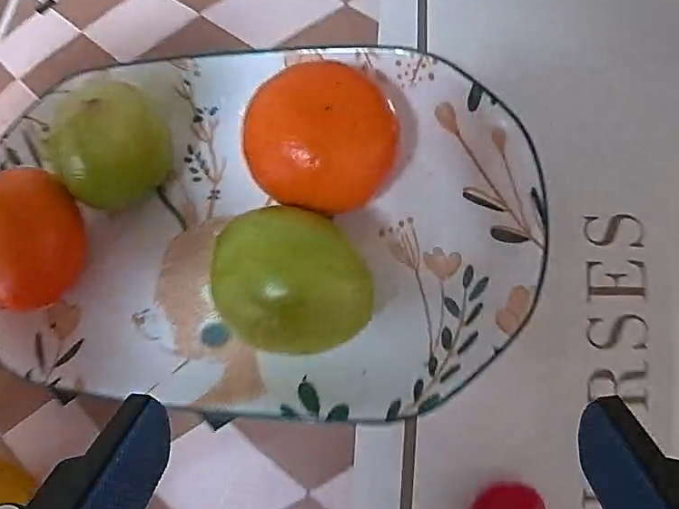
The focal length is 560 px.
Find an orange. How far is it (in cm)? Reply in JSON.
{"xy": [322, 132], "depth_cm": 19.9}
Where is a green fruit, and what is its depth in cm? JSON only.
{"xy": [292, 284], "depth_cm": 18.4}
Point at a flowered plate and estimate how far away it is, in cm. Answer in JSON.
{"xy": [454, 235], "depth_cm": 23.1}
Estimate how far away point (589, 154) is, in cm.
24.5
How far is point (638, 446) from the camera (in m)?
0.088
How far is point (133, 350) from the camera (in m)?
0.227
